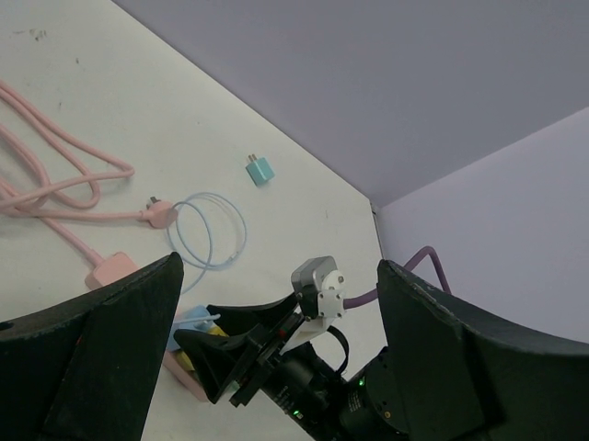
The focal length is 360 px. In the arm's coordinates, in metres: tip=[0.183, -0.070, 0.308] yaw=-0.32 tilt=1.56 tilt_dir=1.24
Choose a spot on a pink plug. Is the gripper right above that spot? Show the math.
Pink plug: at (160, 213)
Spot straight below the gripper: (19, 384)
Error right in the picture ≈ 0.059 m
Error up in the picture ≈ 0.212 m
Picture right, in the arm's axes = (cos(yaw), sin(yaw)) = (cos(-0.32), sin(-0.32)) = (0.949, -0.315)
Picture up, in the arm's axes = (-sin(yaw), cos(yaw)) = (0.315, 0.949)
Move = error right × picture right + error up × picture up = 0.059 × (0.949, -0.315) + 0.212 × (0.315, 0.949) = (0.123, 0.183) m
New position = tip + move = (0.183, -0.070) + (0.123, 0.183) = (0.306, 0.113) m
Length of the move = √(0.123² + 0.183²) = 0.220 m
Lined up (within 0.02 m)? 0.220 ≥ 0.02, so no
